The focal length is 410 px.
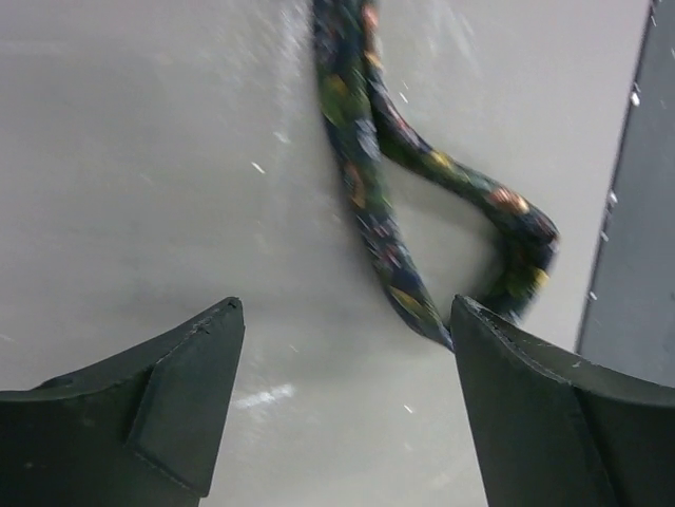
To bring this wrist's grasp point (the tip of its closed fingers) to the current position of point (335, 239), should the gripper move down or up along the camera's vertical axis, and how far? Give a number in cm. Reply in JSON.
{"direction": "up", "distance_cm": 2.6}

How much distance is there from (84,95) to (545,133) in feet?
0.68

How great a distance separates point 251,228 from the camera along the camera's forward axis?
0.18m

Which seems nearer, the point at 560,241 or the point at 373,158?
the point at 373,158

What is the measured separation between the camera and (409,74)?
18.4 centimetres

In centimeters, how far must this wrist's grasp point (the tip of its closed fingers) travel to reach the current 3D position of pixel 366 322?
5.2

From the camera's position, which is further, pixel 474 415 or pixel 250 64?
pixel 250 64

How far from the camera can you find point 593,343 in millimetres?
240

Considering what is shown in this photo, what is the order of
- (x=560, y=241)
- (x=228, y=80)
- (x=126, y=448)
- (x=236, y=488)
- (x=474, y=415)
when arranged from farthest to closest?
(x=560, y=241)
(x=236, y=488)
(x=228, y=80)
(x=474, y=415)
(x=126, y=448)

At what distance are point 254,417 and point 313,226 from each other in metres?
0.09

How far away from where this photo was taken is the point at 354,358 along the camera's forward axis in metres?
0.20

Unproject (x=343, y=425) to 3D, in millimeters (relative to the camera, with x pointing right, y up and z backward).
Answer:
(0, -85, -204)

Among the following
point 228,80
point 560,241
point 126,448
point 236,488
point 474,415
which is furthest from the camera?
point 560,241

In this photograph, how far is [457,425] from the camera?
0.22 meters

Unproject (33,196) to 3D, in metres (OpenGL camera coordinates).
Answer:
(-0.115, 0.021, -0.152)

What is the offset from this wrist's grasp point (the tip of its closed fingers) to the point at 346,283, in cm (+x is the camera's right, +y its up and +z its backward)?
(0.1, 0.5, -4.3)

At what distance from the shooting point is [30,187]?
5.94 inches

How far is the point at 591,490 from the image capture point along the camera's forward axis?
6.6cm

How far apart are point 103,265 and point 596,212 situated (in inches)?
9.68

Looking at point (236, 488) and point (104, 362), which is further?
point (236, 488)

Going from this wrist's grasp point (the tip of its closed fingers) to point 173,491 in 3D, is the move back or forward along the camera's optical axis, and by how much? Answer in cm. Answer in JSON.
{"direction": "back", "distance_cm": 5.8}

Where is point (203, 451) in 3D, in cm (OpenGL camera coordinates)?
(-3.7, -5.2, -10.8)

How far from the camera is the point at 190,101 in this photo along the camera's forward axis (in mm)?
161

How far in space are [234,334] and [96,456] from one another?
0.07 metres

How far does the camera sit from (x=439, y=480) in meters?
0.23

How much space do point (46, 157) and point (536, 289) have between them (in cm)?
21.2

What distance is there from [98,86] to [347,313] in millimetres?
137
